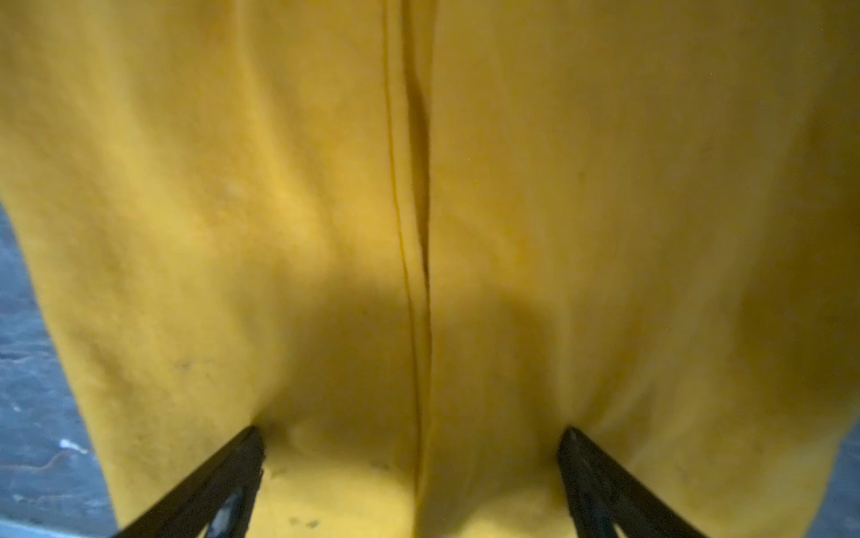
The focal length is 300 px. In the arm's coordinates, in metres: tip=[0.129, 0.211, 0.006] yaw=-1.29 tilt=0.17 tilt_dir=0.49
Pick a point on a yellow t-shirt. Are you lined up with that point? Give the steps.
Yellow t-shirt: at (419, 232)
Spot straight below the gripper: (418, 441)
Error right in the picture ≈ 0.000 m
Error up in the picture ≈ 0.061 m
Picture right, in the arm's axes = (cos(yaw), sin(yaw)) = (cos(-1.29), sin(-1.29)) = (0.277, -0.961)
Picture up, in the arm's axes = (-sin(yaw), cos(yaw)) = (0.961, 0.277)
Move = error right * picture right + error up * picture up = 0.000 * (0.277, -0.961) + 0.061 * (0.961, 0.277) = (0.059, 0.017) m
Target = tip + move = (0.129, 0.211) + (0.059, 0.017) = (0.188, 0.228) m
Length of the move = sqrt(0.059^2 + 0.017^2) = 0.061 m
Lined up (within 0.02 m)? 0.061 >= 0.02, so no
